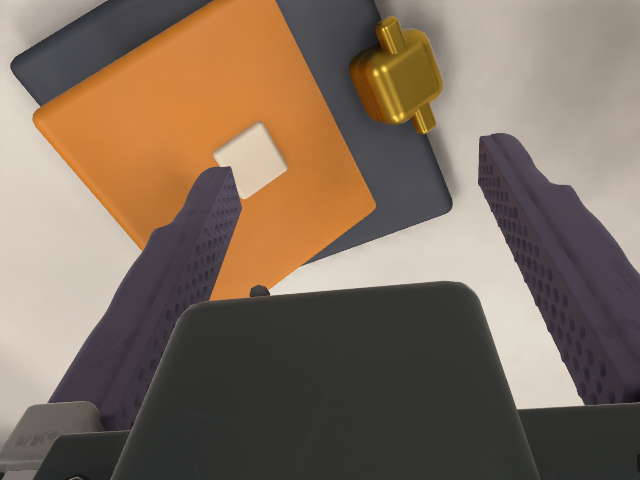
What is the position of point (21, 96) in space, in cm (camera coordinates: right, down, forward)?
(-15.9, -7.6, 26.6)

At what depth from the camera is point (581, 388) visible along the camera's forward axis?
0.295ft

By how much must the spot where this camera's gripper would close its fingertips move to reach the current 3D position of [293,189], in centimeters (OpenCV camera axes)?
(-2.5, -0.3, 8.2)

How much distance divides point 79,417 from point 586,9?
0.259 meters

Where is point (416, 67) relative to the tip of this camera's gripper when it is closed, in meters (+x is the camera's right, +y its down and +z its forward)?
(0.031, -0.053, 0.051)

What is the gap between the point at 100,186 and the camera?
0.209 metres

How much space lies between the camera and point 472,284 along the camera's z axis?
330 millimetres

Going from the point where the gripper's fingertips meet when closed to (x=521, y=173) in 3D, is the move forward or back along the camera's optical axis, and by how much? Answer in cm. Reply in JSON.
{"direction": "back", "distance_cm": 3.5}

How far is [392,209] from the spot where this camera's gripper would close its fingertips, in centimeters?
11.2

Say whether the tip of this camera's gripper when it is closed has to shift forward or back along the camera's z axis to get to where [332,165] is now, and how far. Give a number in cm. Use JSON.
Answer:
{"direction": "forward", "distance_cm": 8.7}

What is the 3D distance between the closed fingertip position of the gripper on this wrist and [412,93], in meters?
0.076

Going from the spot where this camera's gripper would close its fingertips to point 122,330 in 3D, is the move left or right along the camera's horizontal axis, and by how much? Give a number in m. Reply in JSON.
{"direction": "left", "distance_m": 0.051}

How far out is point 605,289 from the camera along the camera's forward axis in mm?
90

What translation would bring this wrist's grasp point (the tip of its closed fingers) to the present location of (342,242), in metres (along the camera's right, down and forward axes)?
(0.002, 0.023, 0.123)

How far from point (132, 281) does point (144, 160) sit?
0.112 m

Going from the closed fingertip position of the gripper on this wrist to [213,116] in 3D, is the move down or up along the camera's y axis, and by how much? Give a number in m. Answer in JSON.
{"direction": "up", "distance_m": 0.032}

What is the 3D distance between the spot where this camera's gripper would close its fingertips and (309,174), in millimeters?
85

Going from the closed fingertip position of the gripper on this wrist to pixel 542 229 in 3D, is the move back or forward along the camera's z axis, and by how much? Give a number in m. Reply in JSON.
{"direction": "back", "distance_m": 0.057}

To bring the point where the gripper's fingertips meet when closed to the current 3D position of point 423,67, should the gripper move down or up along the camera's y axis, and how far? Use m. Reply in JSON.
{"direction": "up", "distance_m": 0.054}
